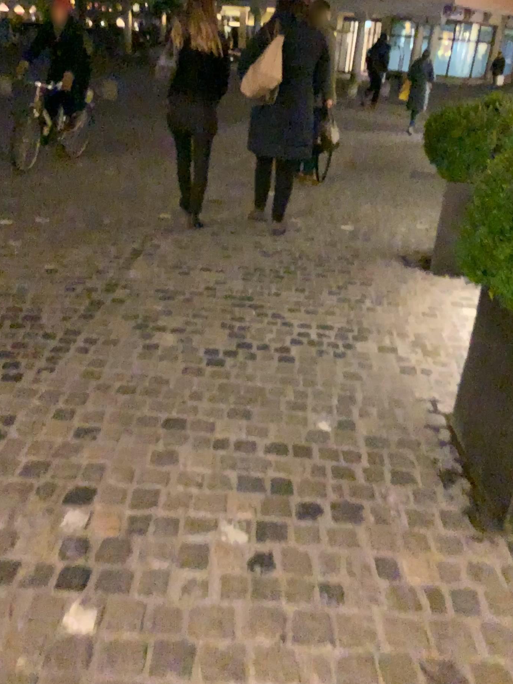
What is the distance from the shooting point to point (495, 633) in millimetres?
1488

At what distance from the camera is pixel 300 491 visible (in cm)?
194

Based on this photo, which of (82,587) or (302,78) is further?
(302,78)

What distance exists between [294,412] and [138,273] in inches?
70.9

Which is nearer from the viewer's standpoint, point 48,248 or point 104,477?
point 104,477

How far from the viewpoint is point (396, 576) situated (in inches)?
64.5

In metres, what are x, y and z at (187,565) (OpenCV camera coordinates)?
(-0.19, 0.60, 1.63)

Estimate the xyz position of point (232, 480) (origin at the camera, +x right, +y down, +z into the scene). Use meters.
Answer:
(-0.08, 0.45, 1.97)

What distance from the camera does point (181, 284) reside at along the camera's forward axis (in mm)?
3655

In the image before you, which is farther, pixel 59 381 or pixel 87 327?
pixel 87 327

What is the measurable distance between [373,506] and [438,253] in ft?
8.58

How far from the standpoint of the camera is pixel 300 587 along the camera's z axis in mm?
1580

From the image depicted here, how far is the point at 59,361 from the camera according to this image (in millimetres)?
2669

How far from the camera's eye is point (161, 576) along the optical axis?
5.23 ft

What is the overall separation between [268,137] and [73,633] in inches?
149

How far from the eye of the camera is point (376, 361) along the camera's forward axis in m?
2.86

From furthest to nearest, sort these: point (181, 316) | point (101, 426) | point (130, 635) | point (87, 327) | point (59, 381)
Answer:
1. point (181, 316)
2. point (87, 327)
3. point (59, 381)
4. point (101, 426)
5. point (130, 635)

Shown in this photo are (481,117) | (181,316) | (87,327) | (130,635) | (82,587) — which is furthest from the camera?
(481,117)

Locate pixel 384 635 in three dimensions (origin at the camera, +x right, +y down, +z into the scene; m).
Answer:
(0.31, 0.70, 1.46)

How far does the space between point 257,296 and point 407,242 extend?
1.79m

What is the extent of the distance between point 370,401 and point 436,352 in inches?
25.2

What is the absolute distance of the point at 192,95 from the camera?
4.51 metres

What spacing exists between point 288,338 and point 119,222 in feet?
7.84
